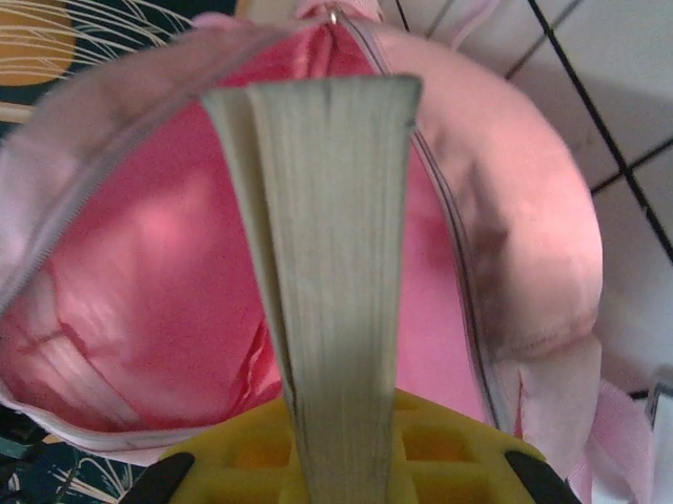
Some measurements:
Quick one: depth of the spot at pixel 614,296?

20.5 cm

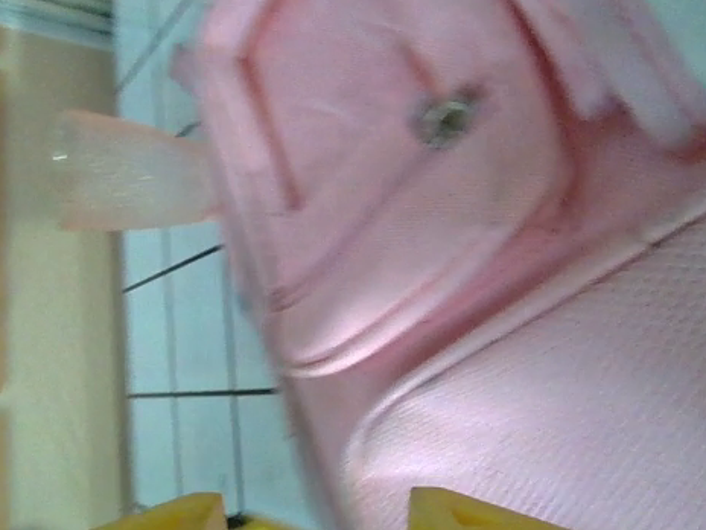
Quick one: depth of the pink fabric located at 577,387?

11.8 cm

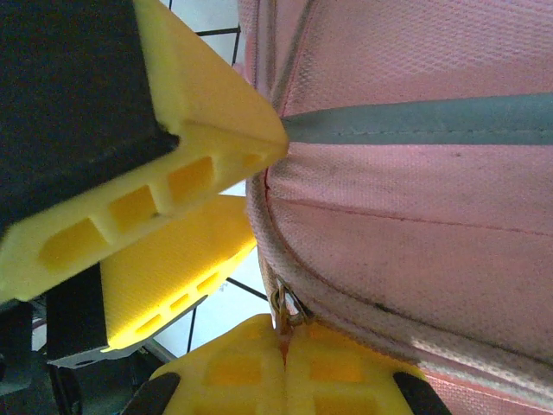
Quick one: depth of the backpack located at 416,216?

8.4 cm

